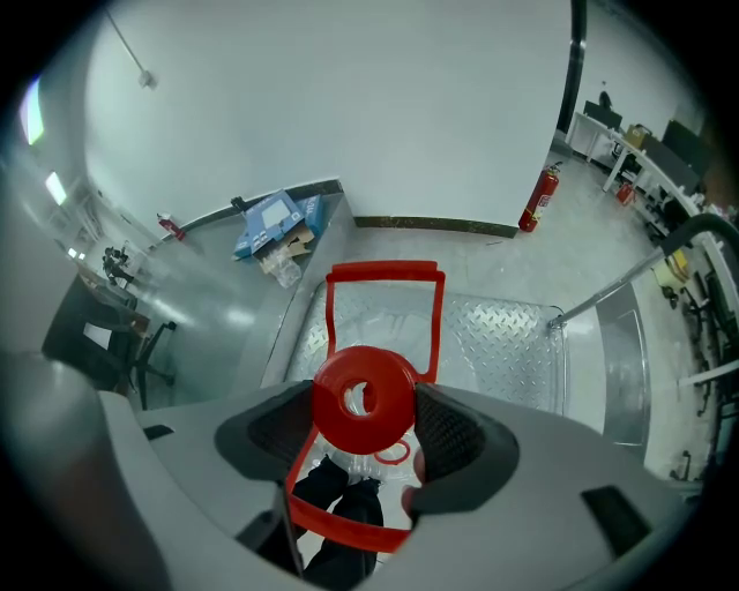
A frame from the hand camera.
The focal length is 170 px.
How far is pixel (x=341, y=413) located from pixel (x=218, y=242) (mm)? 1544 millimeters
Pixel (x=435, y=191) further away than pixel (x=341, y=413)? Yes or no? yes
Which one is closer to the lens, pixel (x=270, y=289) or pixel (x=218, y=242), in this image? pixel (x=270, y=289)
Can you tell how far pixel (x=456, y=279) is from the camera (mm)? 853 millimeters
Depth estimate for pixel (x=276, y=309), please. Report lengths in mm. 656 millimeters
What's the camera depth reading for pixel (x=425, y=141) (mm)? 594 millimeters
